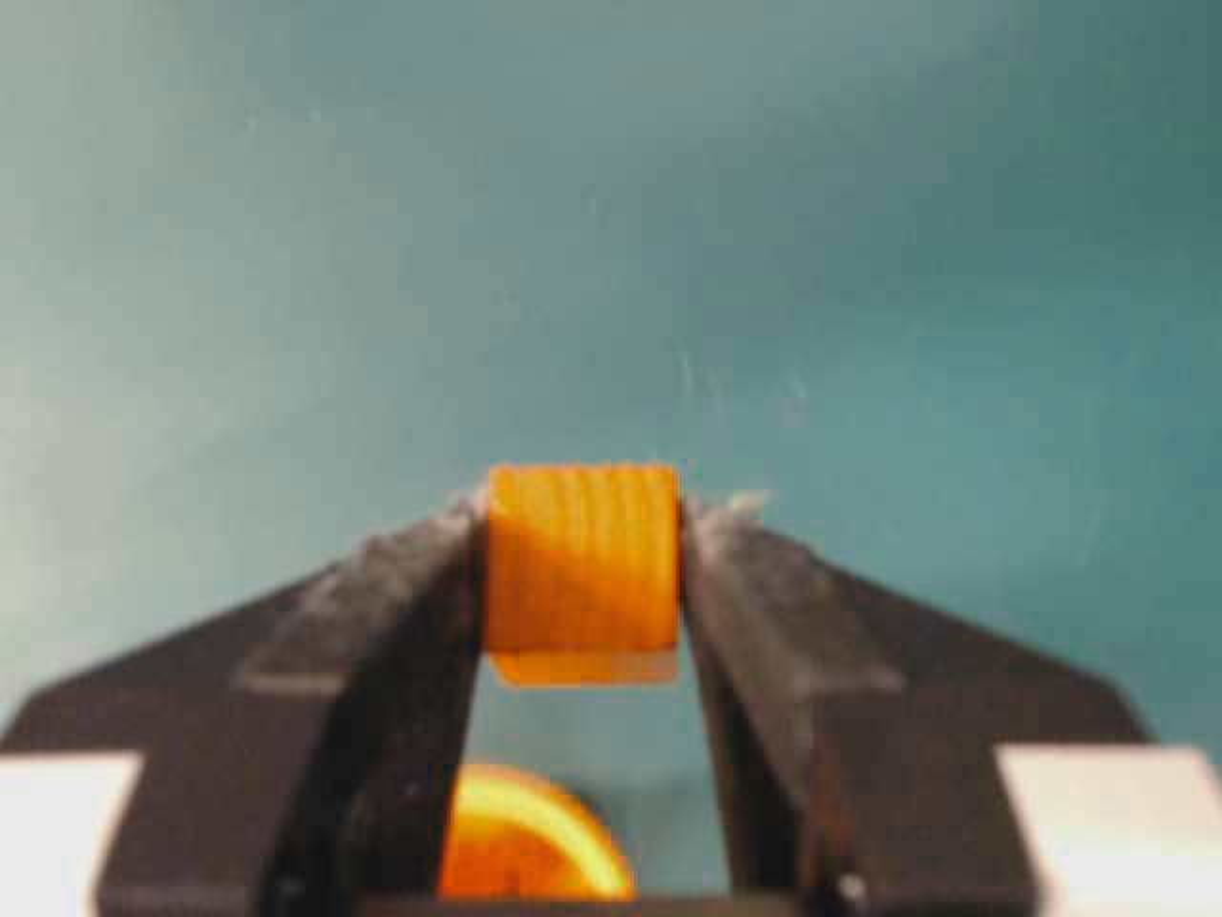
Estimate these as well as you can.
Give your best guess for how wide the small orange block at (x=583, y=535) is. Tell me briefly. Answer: Around 0.021 meters across.
